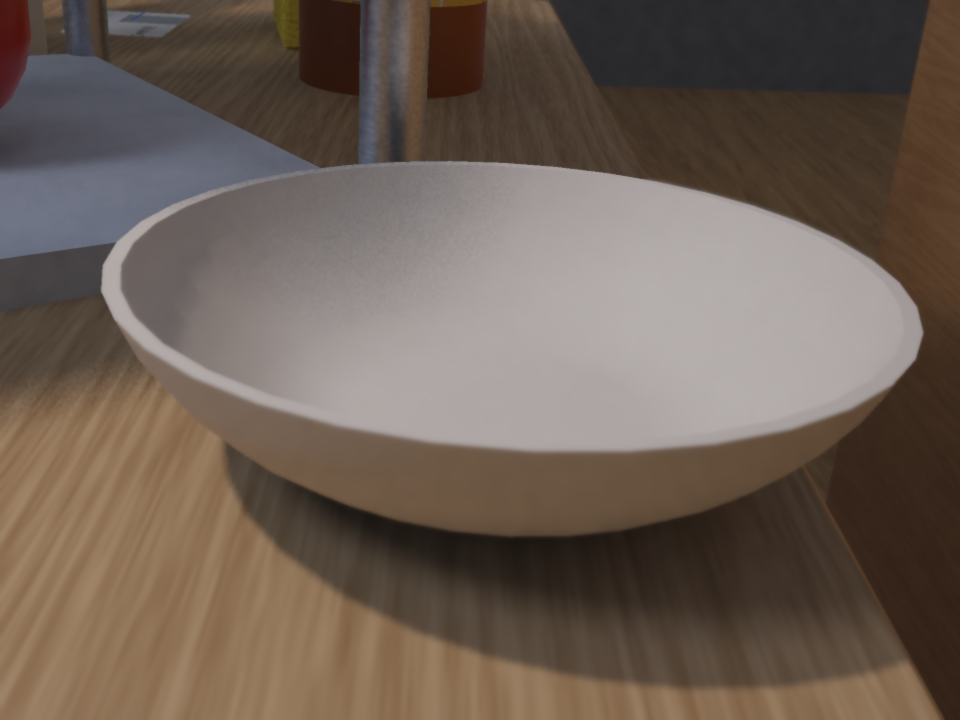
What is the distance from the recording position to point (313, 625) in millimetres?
172

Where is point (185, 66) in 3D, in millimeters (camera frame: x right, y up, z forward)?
(-142, 142, 561)

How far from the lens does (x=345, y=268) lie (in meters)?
0.264

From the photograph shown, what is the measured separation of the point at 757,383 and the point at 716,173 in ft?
8.838

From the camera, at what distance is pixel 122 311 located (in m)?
0.184

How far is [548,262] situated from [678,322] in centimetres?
3.6

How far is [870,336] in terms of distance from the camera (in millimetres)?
212

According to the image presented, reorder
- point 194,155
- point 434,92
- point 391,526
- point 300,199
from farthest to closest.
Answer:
point 434,92
point 194,155
point 300,199
point 391,526

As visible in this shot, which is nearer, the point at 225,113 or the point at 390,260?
the point at 390,260

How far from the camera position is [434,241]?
0.904 ft

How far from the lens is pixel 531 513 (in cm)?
16.3

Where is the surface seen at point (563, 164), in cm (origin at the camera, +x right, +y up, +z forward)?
(3.1, 7.2, 43.0)

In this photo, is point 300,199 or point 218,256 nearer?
point 218,256

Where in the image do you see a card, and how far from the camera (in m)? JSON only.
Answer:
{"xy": [142, 24], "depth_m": 0.663}

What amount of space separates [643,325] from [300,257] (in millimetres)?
78

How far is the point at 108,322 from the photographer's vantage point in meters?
0.271

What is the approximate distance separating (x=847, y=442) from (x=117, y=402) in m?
0.889

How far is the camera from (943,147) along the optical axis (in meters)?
0.856
